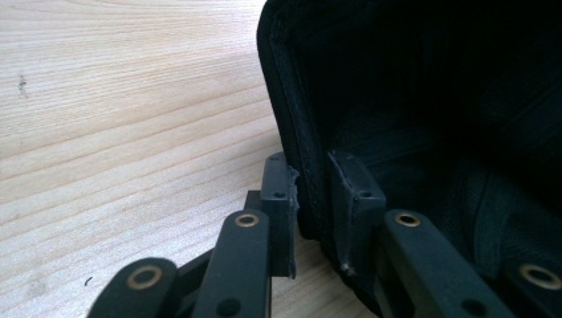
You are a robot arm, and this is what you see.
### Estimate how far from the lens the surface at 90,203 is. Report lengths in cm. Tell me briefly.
The surface at 90,203 is at a depth of 11.7 centimetres.

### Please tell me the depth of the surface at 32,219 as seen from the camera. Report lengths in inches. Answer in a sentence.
The distance between the lens and the surface at 32,219 is 4.4 inches.

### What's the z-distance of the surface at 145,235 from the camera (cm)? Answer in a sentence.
The camera sees the surface at 145,235 at a depth of 11.5 centimetres.

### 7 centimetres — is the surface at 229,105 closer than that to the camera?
No.

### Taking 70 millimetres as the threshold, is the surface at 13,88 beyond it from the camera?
Yes.

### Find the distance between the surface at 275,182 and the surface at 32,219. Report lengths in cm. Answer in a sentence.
A straight line from the surface at 275,182 to the surface at 32,219 would be 10.1 centimetres long.

